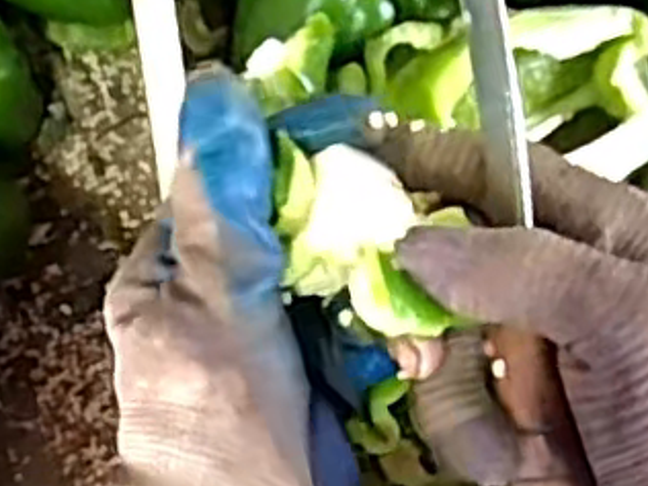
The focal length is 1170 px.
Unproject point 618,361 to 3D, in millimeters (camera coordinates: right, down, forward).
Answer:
(71, 29, 284)

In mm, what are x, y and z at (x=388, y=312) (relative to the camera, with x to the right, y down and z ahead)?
(16, 18, 298)

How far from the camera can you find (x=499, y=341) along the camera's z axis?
316 millimetres

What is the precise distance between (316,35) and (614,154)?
0.540 ft

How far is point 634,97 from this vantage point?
490mm

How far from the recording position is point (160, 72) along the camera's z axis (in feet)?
1.570

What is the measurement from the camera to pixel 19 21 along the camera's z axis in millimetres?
768

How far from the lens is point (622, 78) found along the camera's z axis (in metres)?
0.490

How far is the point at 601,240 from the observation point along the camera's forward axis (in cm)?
30.7

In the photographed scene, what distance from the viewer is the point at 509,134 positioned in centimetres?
31.6

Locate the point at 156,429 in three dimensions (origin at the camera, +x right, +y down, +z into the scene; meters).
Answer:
(-0.043, 0.048, 0.297)

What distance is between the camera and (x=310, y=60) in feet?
1.885

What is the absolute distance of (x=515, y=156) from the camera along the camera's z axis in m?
0.315

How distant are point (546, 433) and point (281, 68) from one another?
0.968 ft
